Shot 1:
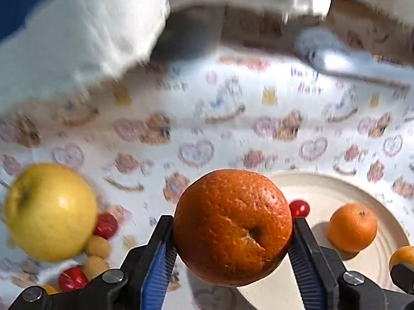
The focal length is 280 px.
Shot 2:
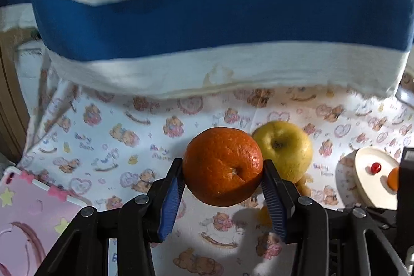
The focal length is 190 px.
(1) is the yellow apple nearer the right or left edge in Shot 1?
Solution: left
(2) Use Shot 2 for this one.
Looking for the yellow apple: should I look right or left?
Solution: right
